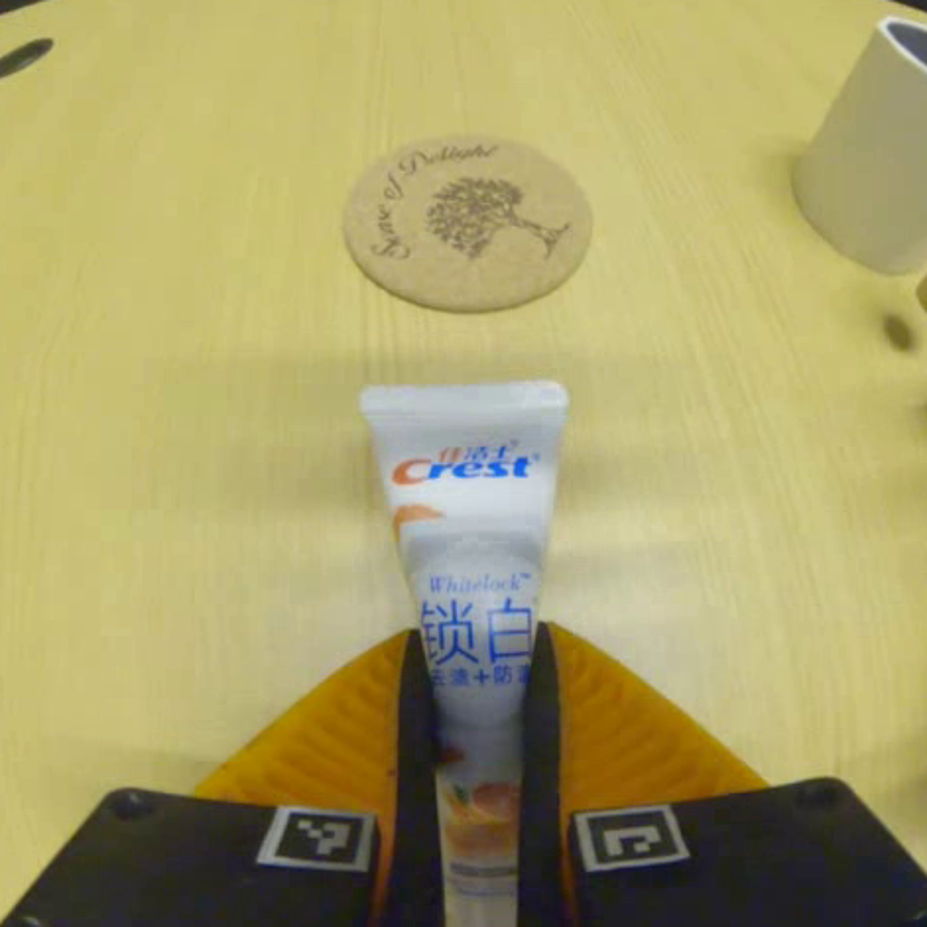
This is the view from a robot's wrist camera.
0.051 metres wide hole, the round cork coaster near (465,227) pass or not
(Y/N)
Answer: N.
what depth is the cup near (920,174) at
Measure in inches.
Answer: The depth is 7.0 inches.
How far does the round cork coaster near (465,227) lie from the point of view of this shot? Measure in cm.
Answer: It's about 21.7 centimetres away.
